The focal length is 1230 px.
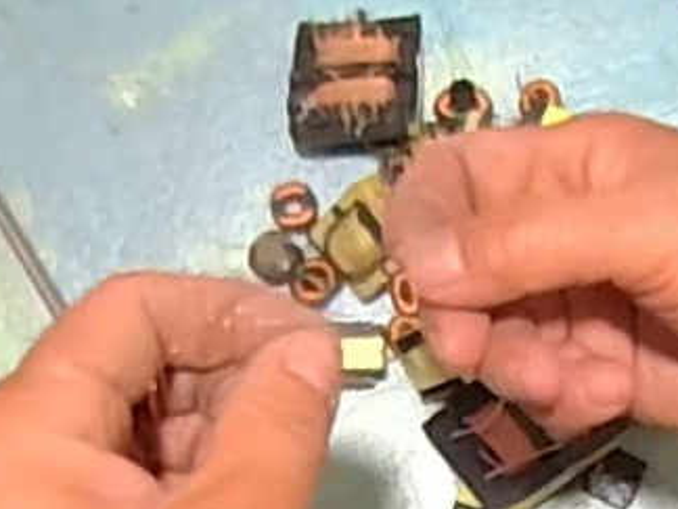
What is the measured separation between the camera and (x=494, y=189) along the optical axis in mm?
300

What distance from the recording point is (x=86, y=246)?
509 mm

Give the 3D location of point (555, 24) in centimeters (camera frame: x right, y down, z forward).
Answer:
(9.0, -9.6, 50.5)

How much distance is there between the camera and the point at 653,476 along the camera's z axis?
44.7cm

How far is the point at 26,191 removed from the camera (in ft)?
1.707

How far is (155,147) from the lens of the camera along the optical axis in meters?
0.521

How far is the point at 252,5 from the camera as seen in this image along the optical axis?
0.529 m

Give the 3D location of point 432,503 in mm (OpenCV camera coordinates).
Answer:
(36, 94, 464)

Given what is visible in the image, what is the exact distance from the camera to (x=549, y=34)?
0.504 meters

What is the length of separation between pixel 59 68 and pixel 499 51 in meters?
0.179

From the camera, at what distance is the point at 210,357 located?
258 mm

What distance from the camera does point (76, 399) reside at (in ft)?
0.751

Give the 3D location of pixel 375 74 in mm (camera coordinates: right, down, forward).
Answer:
(16, -71, 493)
